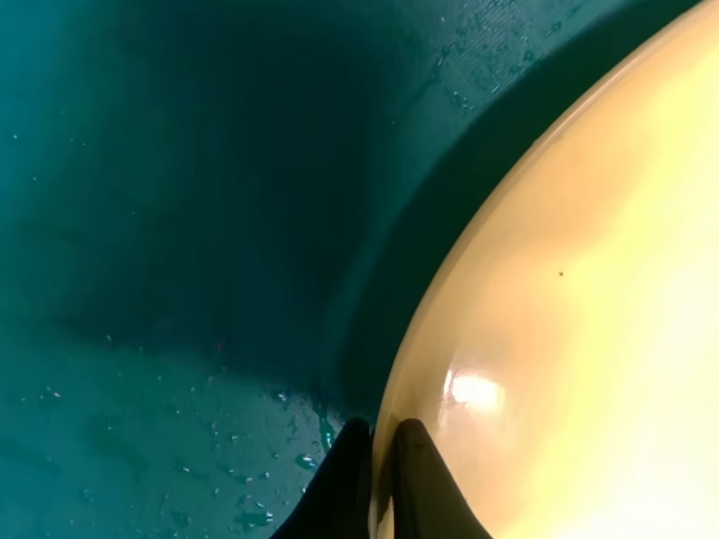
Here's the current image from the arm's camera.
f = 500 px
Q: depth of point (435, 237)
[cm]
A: 8.7 cm, roughly.
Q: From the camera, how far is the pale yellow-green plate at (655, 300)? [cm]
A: The camera is 9.2 cm from the pale yellow-green plate at (655, 300).
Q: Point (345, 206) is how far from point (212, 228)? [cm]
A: Roughly 2.3 cm in a straight line.
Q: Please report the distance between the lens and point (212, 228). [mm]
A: 87 mm or so.
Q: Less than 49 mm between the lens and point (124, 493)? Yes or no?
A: No
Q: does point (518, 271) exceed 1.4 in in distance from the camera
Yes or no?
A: Yes
